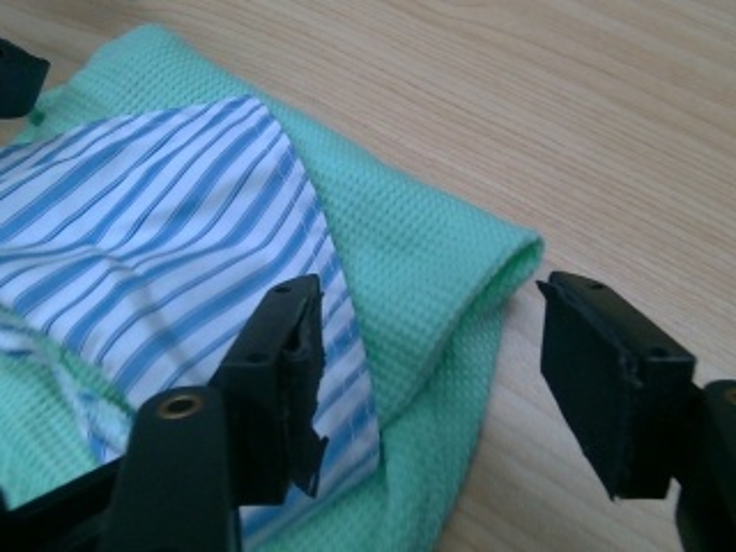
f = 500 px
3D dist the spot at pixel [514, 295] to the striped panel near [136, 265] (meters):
0.11
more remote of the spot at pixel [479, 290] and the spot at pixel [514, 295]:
spot at pixel [514, 295]
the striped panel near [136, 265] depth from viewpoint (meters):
0.13
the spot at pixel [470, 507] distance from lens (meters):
0.12
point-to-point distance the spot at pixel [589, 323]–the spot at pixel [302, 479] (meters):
0.05
